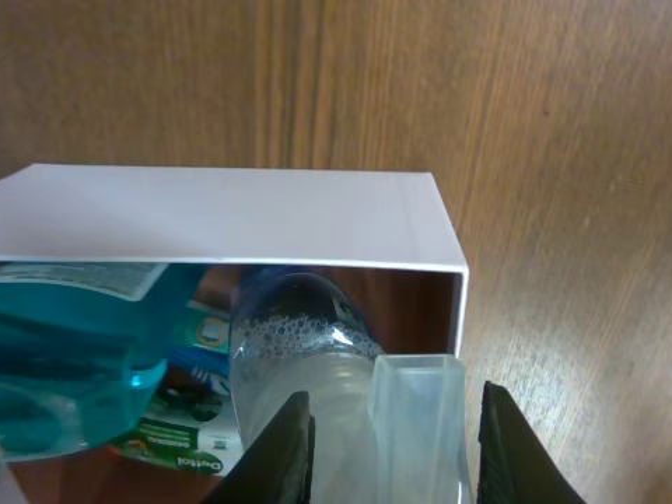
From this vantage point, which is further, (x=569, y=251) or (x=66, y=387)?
(x=569, y=251)

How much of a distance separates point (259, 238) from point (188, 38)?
10.3 cm

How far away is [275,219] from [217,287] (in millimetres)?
93

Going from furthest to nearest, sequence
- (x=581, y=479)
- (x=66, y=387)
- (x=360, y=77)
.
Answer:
(x=581, y=479), (x=360, y=77), (x=66, y=387)

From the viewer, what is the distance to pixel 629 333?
258 millimetres

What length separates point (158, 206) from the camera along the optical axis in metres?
0.181

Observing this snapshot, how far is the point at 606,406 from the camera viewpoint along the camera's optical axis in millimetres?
287

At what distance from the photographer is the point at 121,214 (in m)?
0.175

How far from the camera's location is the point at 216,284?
24.6 centimetres

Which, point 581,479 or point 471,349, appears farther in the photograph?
point 581,479

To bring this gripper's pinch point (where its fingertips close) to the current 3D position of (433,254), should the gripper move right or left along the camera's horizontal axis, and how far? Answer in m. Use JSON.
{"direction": "right", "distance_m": 0.024}

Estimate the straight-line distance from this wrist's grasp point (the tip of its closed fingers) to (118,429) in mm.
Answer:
76

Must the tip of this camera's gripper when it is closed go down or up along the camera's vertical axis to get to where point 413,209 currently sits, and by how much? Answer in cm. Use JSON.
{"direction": "up", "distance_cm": 5.1}

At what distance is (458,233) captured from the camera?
23.2 centimetres

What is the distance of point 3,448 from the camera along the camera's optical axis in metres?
0.116

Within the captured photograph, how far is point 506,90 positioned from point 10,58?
0.711ft

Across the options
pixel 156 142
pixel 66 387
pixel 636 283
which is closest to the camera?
pixel 66 387

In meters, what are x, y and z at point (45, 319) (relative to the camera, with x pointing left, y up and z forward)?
(0.082, -0.019, 0.134)

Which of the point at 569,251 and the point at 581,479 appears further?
the point at 581,479

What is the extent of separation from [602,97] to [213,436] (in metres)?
0.261

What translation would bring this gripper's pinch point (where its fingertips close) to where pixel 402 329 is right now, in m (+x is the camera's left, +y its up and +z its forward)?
(-0.030, -0.008, 0.154)

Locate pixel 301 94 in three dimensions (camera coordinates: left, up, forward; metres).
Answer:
(0.015, 0.070, 0.204)

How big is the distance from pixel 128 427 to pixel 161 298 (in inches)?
1.67

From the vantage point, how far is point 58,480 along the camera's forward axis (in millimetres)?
283

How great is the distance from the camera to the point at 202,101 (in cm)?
20.9

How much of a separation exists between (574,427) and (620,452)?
0.048m

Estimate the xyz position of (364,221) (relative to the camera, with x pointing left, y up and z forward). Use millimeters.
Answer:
(-11, 11, 166)
